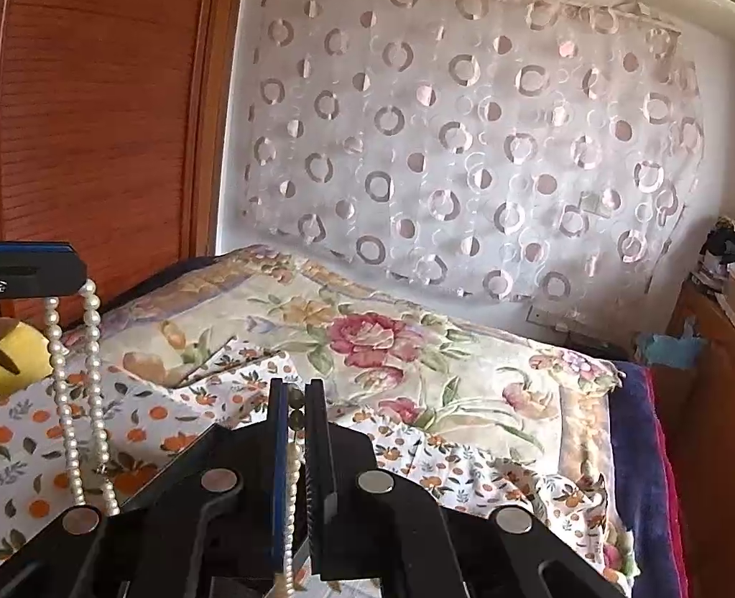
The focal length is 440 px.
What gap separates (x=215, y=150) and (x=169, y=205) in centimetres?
104.8

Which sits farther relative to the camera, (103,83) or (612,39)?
(612,39)

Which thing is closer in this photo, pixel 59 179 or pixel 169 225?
pixel 59 179

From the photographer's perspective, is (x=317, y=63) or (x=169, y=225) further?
(x=317, y=63)

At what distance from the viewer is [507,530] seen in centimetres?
6.9

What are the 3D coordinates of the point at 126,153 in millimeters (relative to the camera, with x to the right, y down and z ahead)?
(-634, -392, 1011)

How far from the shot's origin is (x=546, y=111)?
1.743 m

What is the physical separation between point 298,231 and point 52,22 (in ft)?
5.606

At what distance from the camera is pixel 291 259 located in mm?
1541

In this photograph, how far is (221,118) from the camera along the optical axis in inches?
83.78

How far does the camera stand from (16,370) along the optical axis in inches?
20.49

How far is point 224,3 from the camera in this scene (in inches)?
70.04

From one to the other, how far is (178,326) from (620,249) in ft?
6.078

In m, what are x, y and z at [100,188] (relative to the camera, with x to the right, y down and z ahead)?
(-0.674, -0.283, 0.957)

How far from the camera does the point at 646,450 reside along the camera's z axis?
0.918 m

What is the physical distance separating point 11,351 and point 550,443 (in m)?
1.086

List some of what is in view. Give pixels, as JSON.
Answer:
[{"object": "bead strand", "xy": [289, 545]}]

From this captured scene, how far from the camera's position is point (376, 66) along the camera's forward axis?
189.0cm
